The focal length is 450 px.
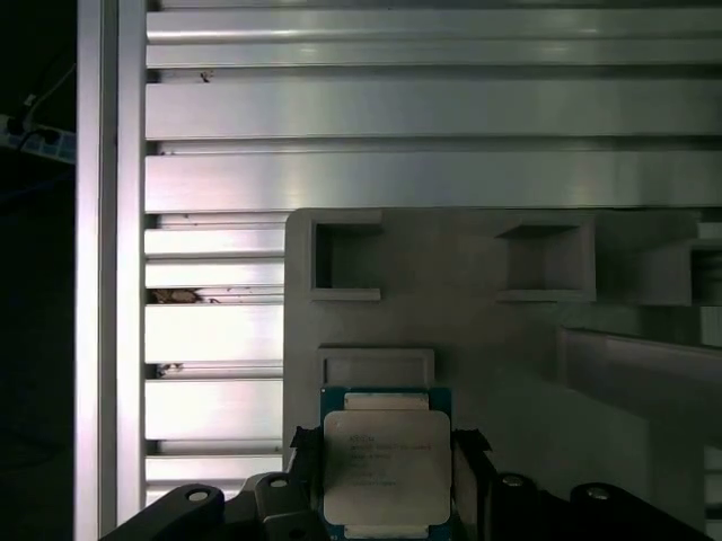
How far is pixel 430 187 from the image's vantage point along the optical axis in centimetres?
23.7

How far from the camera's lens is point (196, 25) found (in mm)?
241

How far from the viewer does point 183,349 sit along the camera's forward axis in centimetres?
23.4

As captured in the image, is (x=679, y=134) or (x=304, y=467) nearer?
(x=304, y=467)

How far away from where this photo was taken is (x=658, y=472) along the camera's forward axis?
0.752 feet

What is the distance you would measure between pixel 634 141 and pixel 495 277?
111mm

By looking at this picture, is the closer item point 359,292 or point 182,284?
point 359,292

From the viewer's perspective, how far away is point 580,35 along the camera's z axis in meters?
0.243

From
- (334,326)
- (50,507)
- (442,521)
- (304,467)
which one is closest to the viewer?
(304,467)

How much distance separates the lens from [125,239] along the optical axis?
9.30 inches

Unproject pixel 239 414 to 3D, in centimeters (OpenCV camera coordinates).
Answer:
(-6.3, 7.2, 23.3)

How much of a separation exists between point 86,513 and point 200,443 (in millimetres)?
67

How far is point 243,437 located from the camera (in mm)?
233

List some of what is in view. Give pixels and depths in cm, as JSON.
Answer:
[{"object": "chip", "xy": [386, 468], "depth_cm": 14.3}]

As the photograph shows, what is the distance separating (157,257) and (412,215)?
0.138 metres

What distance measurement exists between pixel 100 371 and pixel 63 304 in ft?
3.218

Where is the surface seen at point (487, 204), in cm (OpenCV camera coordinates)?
(6.8, -3.8, 23.7)

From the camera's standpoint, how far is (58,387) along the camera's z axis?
40.68 inches
